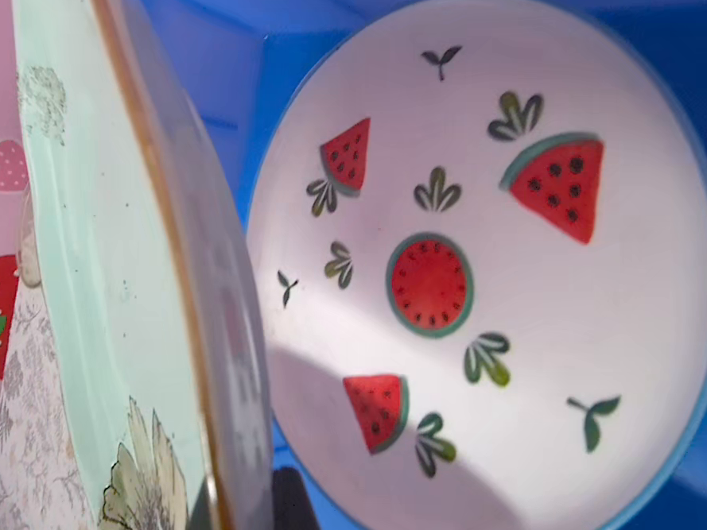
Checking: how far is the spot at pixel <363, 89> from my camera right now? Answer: The depth is 256 millimetres.
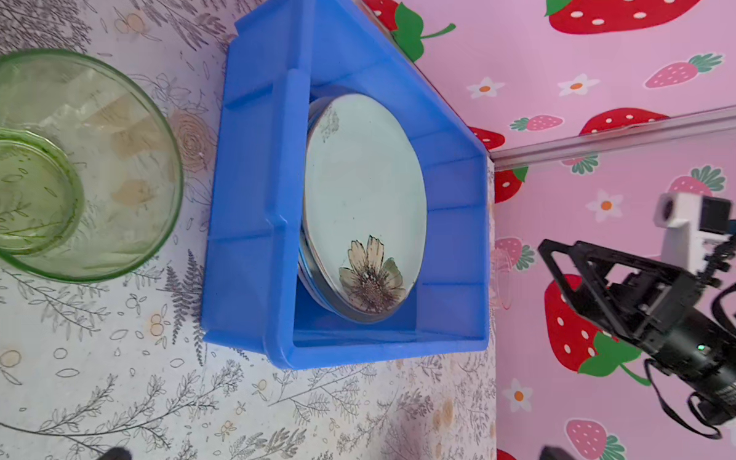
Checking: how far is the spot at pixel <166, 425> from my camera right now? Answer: The depth is 265 millimetres.
